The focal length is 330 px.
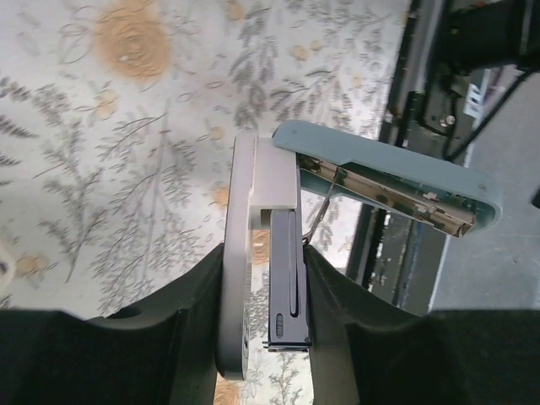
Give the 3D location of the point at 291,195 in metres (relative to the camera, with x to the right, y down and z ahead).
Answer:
(0.008, -0.005, 0.135)

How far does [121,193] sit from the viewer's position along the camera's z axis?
221 mm

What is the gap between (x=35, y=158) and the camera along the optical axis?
19.3 cm

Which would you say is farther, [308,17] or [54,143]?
[308,17]

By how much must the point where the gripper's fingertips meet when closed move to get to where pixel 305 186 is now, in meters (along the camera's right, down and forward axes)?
(0.021, -0.029, 0.018)

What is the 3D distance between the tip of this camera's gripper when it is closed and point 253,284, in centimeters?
14.6

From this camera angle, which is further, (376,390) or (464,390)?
(376,390)

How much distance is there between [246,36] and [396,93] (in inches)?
7.48

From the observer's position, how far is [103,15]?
0.199 meters

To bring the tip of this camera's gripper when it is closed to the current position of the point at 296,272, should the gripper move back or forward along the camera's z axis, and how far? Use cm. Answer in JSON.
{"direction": "back", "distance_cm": 3.1}

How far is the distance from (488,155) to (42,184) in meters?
0.506

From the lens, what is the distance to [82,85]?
0.199m

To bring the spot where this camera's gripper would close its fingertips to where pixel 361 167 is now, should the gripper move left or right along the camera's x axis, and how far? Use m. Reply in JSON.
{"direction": "right", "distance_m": 0.044}

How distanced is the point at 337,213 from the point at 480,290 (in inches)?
12.96

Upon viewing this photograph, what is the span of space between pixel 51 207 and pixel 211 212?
4.12 inches

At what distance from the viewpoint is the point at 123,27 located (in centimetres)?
20.5

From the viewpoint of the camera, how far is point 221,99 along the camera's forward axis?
24.5 centimetres

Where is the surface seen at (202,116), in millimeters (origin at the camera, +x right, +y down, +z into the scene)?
(-51, -67, 240)

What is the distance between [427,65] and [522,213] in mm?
336

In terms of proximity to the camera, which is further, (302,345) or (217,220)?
(217,220)

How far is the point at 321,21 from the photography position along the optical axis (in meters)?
0.278

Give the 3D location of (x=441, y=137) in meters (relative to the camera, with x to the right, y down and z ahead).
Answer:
(0.198, -0.081, 0.380)

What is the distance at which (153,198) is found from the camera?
0.232m

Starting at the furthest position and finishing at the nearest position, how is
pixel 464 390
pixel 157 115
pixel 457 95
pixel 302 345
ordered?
pixel 457 95
pixel 157 115
pixel 302 345
pixel 464 390

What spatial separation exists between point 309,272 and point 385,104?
0.895 feet

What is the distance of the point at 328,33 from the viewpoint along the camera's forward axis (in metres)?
0.284

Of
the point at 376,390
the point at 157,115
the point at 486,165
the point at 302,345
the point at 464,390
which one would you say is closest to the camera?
the point at 464,390
